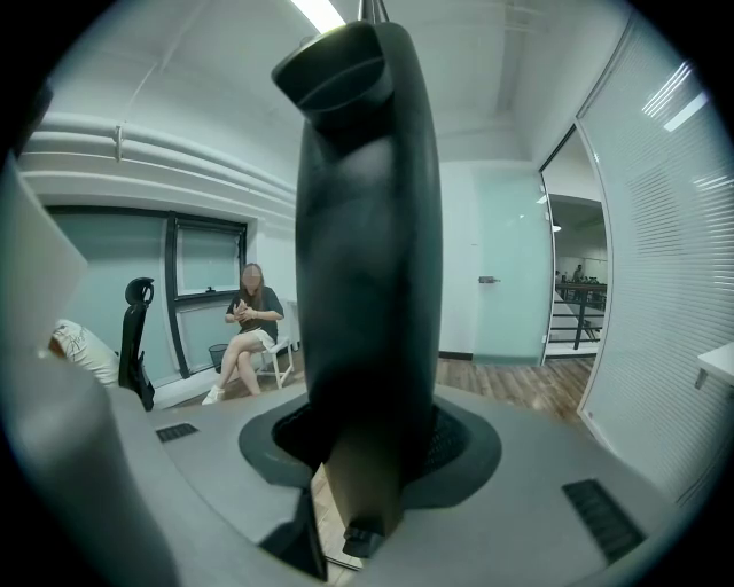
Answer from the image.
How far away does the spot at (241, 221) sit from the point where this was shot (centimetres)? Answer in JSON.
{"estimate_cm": 182.0}
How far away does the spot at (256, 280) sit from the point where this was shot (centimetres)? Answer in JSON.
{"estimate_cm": 138.4}
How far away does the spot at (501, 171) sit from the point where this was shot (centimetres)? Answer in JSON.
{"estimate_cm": 149.9}
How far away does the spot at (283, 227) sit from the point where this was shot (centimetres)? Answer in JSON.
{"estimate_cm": 216.4}
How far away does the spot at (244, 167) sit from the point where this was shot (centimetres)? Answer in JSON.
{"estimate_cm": 113.7}
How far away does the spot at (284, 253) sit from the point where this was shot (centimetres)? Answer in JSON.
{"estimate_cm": 222.0}
